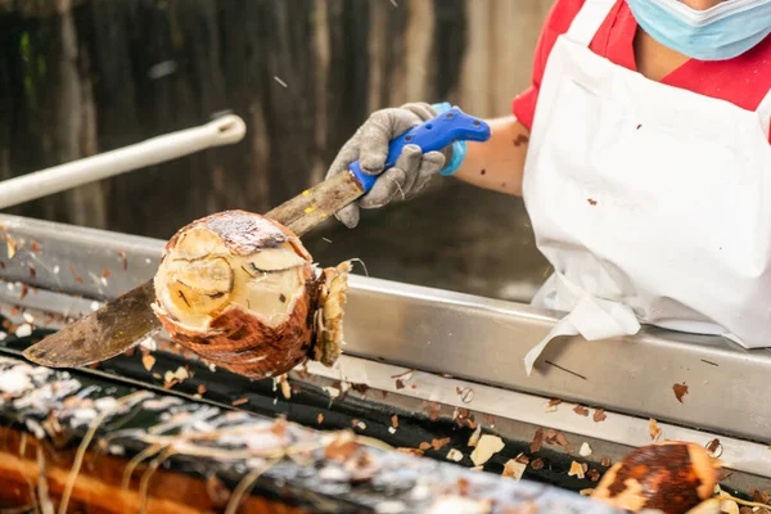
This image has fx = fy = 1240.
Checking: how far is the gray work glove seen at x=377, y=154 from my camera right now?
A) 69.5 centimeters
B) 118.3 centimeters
B
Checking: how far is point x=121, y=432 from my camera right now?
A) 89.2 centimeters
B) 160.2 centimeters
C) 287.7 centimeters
A
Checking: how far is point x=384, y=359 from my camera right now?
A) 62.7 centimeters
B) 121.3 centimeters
B
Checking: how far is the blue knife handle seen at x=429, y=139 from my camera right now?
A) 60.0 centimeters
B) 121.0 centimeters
B
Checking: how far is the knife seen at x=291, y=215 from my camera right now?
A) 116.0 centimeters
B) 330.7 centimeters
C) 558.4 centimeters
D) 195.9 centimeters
A
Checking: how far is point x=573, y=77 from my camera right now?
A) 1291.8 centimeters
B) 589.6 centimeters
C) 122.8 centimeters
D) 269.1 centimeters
C
